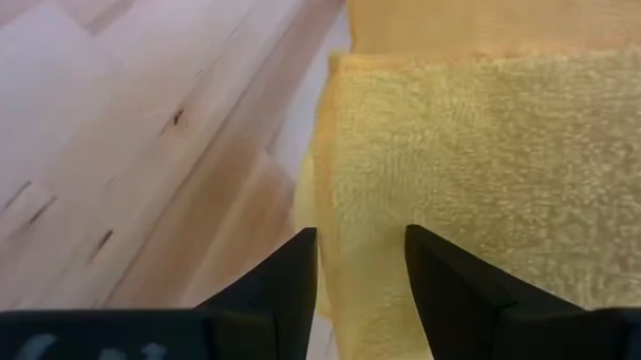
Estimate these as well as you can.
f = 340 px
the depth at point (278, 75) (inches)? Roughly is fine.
10
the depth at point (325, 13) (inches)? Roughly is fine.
13
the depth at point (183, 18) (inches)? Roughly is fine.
8
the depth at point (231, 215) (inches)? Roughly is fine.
8
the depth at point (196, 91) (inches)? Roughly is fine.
8
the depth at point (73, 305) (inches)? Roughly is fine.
6
